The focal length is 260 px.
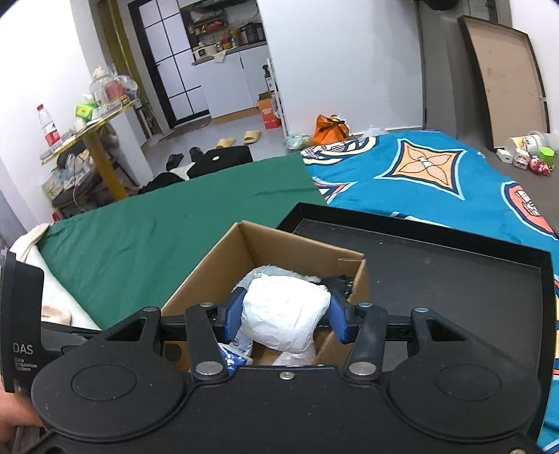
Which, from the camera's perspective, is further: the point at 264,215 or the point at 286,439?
the point at 264,215

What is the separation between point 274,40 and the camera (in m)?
1.15

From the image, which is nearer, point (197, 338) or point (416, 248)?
point (197, 338)

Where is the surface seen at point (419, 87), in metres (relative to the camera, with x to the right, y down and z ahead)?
(0.837, -0.906, 1.318)

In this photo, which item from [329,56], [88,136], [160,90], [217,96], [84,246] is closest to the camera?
[84,246]

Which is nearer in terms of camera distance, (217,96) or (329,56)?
(329,56)

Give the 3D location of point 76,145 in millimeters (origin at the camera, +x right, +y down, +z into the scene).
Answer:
(-1355, -547, 1197)

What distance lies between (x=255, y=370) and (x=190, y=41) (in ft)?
10.82

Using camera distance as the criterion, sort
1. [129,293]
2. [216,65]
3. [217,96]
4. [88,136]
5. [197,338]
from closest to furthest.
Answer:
[197,338], [129,293], [88,136], [216,65], [217,96]

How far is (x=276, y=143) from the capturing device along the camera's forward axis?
180.8cm

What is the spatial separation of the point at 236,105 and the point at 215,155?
4.839 ft

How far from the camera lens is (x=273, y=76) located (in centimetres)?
141.0

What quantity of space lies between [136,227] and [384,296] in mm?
567

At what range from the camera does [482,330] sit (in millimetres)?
218

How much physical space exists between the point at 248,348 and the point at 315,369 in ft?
0.69

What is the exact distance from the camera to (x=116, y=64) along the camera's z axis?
7.049 feet

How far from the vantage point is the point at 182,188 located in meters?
0.64

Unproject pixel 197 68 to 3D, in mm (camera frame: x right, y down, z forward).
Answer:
(-912, -1640, 2162)

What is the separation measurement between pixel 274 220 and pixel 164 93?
10.454 ft

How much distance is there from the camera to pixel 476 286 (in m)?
0.26

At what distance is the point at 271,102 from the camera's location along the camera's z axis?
1945 mm

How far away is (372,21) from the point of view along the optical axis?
41.51 inches

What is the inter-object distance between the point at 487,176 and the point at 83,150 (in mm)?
1930
